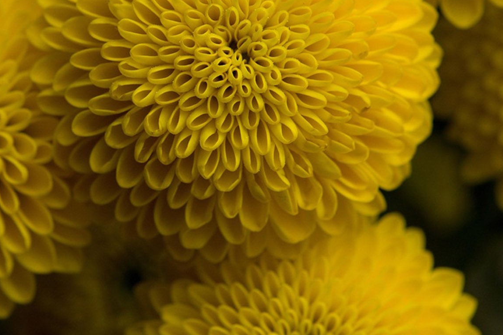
the spiral petal arrangement @ (238,59) depth (from camera): 12.3 cm.
